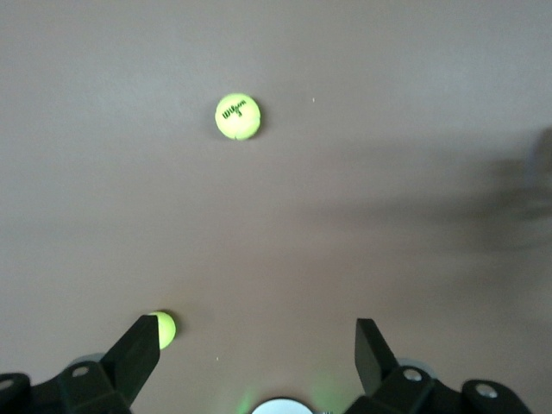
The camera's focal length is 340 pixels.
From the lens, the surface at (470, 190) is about 57.3 centimetres away.
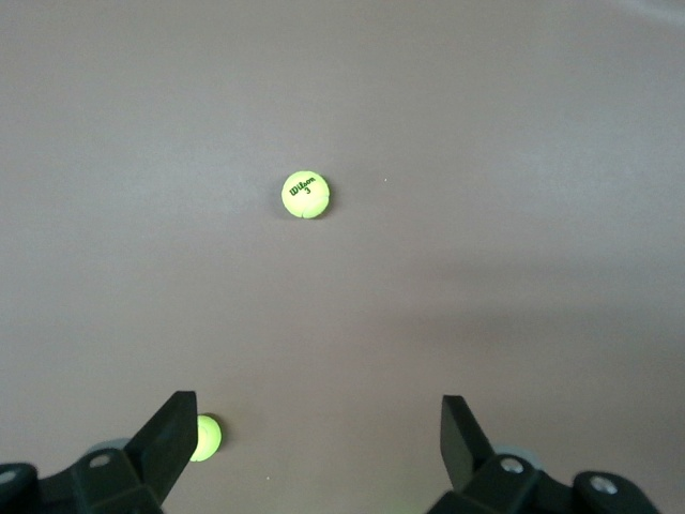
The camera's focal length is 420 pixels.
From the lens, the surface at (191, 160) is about 63.7 centimetres away.
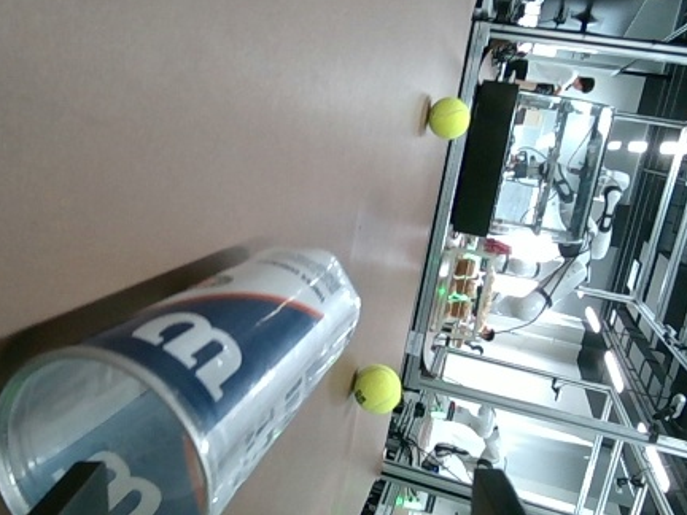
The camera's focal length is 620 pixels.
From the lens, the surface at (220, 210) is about 31.8 centimetres away.
